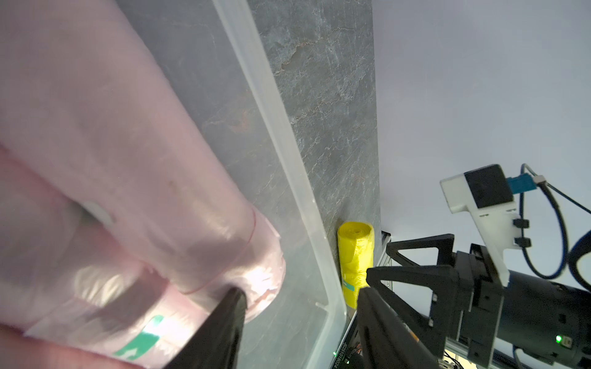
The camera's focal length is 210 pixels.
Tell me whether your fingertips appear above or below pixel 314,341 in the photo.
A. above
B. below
A.
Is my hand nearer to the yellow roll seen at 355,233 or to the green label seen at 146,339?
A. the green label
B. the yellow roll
A.
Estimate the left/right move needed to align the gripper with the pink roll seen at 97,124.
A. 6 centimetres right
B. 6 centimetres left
B.
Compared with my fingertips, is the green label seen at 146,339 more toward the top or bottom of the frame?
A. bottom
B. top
A.
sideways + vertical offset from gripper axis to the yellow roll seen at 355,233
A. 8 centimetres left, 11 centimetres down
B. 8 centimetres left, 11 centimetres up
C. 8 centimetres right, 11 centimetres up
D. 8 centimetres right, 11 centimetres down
D.
